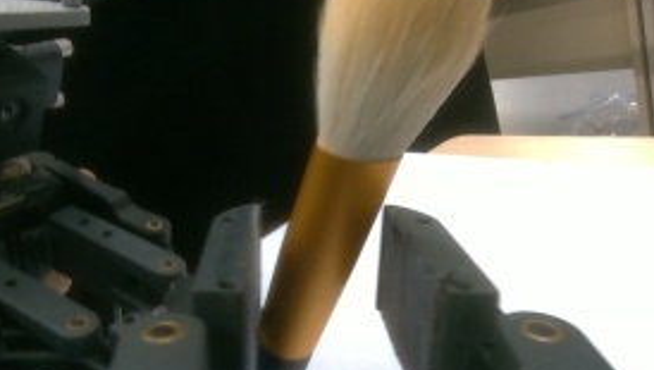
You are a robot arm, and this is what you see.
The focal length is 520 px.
[request] For this photo, is the gold ferrule at 330,249 or the spot at 523,328 closer to the camera?
[reply] The spot at 523,328.
[request] dist the gold ferrule at 330,249 to the spot at 488,297?
[reply] Approximately 2.9 centimeters.
[request] Depth of the spot at 574,268 from the viewer?
[reply] Approximately 34.4 centimeters.
[request] The spot at 609,194 further away than the spot at 516,72? (yes/no)
[reply] No.
[request] is the spot at 590,68 behind the spot at 488,297 depth-wise
(yes/no)
[reply] Yes.
[request] How far do you reckon the spot at 523,328 is from the spot at 574,268?
[reply] Approximately 30.7 centimeters.
